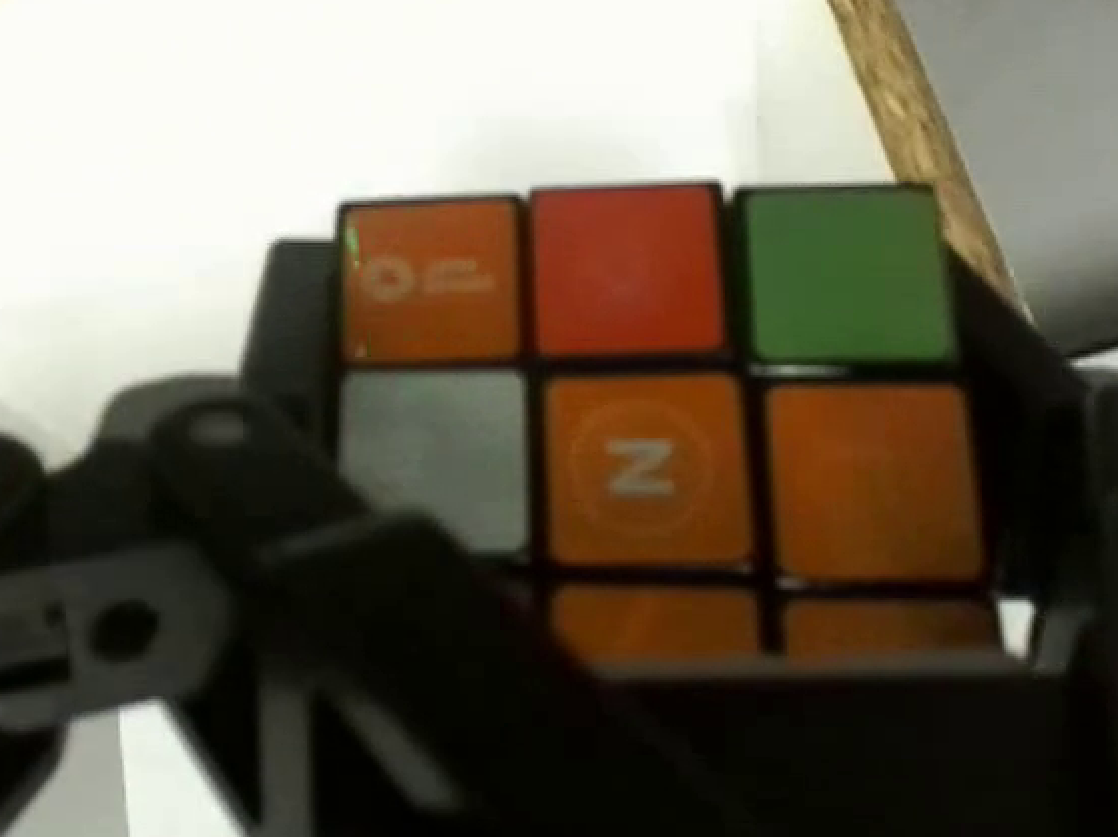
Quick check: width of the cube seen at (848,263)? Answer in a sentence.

It measures about 2.0 centimeters.

